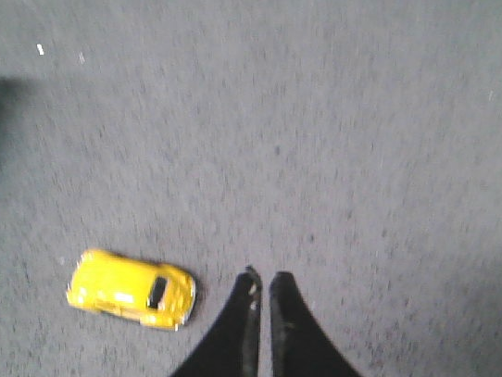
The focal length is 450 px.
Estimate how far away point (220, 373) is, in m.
0.072
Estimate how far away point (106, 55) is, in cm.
52.2
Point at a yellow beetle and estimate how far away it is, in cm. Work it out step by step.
Position in the image: (152, 294)
Opposite edges: (73, 274), (192, 303)
Span in pixels = √((192 − 73)² + (303 − 274)²) = 122 px
Physical span ≈ 10.4 cm
Depth = focal length × physical span ÷ span in pixels = 450 × 10.4 ÷ 122 = 38.4 cm
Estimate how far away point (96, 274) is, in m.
0.365
